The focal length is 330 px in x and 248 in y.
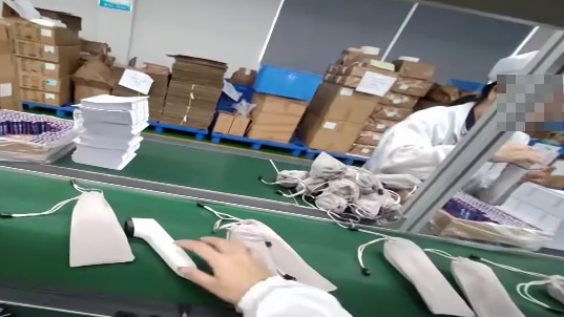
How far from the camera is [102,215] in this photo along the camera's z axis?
0.42 m

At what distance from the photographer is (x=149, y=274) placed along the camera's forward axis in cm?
35.8

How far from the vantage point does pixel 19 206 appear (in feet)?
1.36

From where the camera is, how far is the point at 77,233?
376mm

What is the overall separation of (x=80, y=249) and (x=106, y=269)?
5.0cm

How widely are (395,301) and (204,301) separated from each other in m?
0.29

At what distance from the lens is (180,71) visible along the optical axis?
9.861ft

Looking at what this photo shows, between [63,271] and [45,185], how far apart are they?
275mm

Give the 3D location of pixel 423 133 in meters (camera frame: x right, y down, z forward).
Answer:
(0.382, -0.083, 1.126)

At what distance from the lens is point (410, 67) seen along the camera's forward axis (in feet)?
11.53

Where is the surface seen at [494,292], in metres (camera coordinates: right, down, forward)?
(0.300, 0.264, 0.553)

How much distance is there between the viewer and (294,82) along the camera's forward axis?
3219 millimetres

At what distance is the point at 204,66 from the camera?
2974 millimetres

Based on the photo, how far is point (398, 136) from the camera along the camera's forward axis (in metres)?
1.12

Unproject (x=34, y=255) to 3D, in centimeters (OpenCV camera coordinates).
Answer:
(-30.2, 15.7, 32.5)

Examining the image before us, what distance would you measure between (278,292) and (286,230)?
0.31 metres

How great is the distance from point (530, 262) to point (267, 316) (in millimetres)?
709
